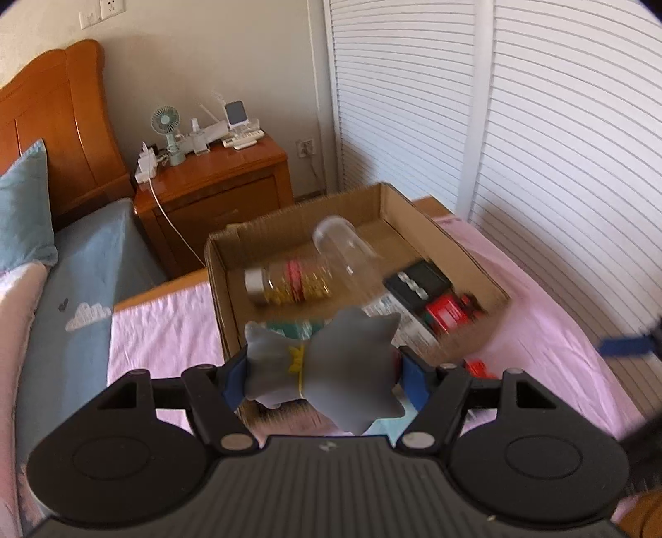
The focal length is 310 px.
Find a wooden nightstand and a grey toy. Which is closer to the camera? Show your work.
Wooden nightstand: pixel (221, 187), depth: about 82.2 cm
Grey toy: pixel (346, 371), depth: about 12.4 cm
Comparison: 12.4 < 82.2
Answer: grey toy
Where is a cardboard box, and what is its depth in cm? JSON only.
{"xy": [401, 234], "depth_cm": 41.7}
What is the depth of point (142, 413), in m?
0.063
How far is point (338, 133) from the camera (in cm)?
123.5
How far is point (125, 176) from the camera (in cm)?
80.4
